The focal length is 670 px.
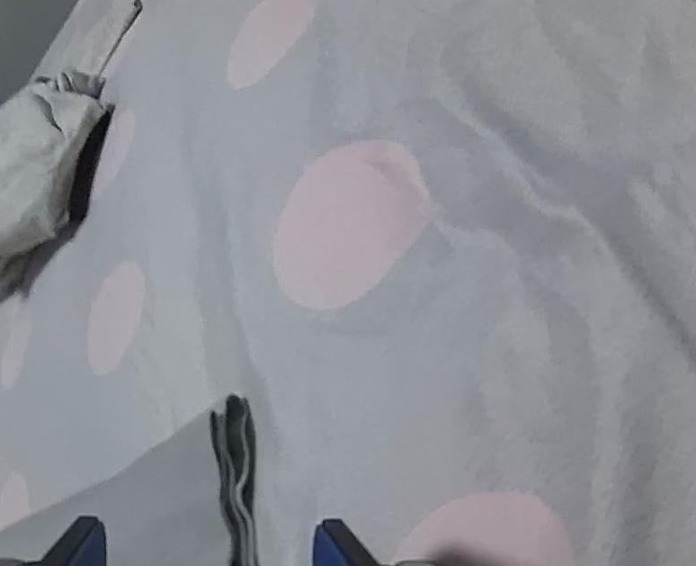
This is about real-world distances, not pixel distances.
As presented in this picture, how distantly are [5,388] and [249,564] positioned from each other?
0.36 meters

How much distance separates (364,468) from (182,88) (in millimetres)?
299

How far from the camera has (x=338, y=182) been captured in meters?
0.26

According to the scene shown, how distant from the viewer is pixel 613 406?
153mm

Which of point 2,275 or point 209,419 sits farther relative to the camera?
point 2,275

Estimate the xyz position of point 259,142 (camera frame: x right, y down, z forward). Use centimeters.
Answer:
(-4.0, -6.7, 31.7)

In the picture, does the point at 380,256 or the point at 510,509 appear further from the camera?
the point at 380,256

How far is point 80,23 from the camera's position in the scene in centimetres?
78.8

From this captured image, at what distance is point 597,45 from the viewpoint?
192 mm

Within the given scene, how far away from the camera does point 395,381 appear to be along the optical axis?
20.5 cm

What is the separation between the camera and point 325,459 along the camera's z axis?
8.41 inches

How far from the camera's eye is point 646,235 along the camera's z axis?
0.16 m

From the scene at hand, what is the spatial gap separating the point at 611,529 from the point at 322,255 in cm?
14.8

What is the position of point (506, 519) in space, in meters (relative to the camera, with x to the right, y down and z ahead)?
(0.042, 0.058, 0.162)

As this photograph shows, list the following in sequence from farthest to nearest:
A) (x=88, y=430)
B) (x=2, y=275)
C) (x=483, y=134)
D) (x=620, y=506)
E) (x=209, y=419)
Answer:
1. (x=2, y=275)
2. (x=88, y=430)
3. (x=209, y=419)
4. (x=483, y=134)
5. (x=620, y=506)

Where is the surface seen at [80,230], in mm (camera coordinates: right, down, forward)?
(-192, -42, 464)

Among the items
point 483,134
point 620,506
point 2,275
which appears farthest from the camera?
point 2,275

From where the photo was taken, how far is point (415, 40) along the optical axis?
0.26 m

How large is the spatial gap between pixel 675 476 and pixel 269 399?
15.1 cm

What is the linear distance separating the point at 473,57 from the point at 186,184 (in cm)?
18.6

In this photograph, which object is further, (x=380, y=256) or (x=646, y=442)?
(x=380, y=256)

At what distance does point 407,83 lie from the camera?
25.2cm

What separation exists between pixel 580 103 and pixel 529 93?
21 mm
